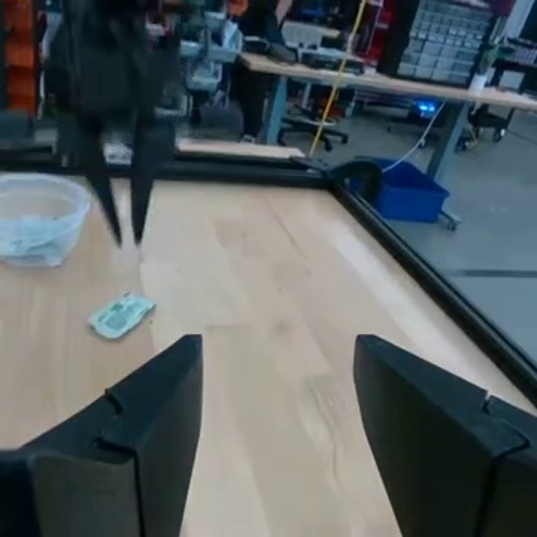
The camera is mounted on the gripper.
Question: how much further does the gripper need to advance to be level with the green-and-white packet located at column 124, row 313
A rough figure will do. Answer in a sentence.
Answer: The green-and-white packet located at column 124, row 313 lies ahead of the gripper tips, along the gripper axis, by 26 cm.

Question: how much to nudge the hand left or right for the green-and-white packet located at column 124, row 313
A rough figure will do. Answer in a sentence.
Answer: To line the gripper up with the green-and-white packet located at column 124, row 313, it needs to move 10 cm to the left.

